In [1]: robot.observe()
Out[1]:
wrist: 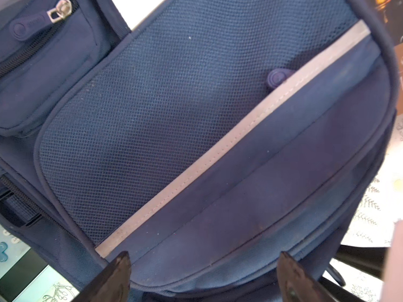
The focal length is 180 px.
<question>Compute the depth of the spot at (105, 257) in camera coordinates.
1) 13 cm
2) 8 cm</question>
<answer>1</answer>
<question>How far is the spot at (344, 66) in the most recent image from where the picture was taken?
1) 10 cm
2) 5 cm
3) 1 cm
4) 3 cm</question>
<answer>1</answer>
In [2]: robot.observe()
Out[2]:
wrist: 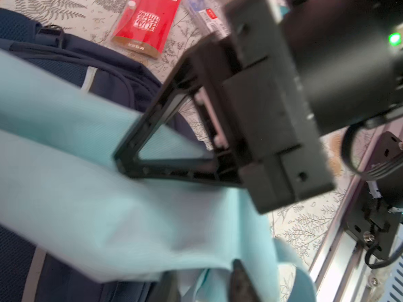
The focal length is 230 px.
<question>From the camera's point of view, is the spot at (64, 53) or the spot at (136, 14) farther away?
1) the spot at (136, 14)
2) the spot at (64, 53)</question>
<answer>1</answer>
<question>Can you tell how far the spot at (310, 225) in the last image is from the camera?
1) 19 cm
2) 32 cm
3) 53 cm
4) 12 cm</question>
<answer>2</answer>
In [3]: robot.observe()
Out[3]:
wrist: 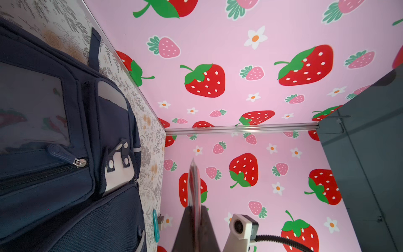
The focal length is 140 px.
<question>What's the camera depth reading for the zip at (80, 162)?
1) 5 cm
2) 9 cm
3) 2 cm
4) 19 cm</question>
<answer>4</answer>
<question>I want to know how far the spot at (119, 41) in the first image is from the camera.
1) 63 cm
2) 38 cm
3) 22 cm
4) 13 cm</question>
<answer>4</answer>
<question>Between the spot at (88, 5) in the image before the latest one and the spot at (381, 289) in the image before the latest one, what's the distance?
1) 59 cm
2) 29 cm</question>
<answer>1</answer>
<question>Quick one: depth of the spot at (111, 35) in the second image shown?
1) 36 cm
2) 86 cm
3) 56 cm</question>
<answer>1</answer>
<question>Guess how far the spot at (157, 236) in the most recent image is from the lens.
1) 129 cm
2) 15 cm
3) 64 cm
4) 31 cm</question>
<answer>3</answer>
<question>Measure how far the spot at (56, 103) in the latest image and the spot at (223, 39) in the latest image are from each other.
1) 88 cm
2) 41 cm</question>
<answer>2</answer>
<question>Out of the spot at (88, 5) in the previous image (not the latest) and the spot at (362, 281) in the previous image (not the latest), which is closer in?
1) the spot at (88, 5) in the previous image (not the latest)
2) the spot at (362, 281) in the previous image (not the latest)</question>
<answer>2</answer>
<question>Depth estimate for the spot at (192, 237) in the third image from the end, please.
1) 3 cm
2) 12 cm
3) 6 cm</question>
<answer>2</answer>
